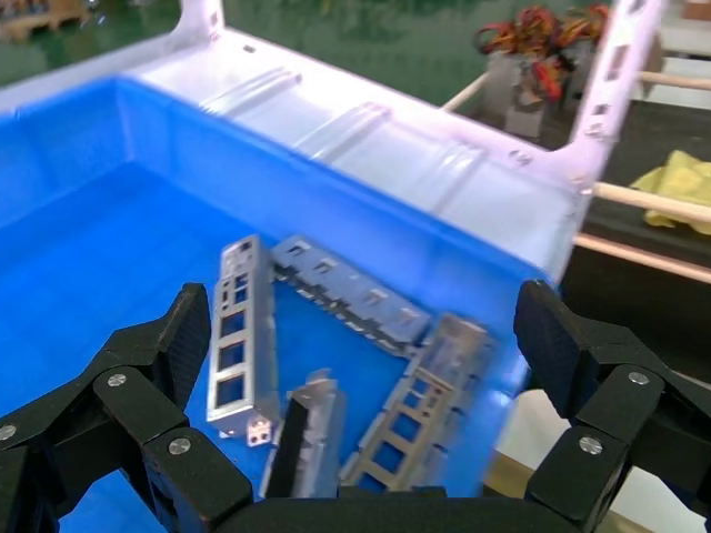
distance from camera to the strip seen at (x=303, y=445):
22.7 cm
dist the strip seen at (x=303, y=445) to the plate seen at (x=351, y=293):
10.9 cm
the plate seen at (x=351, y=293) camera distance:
31.0 cm
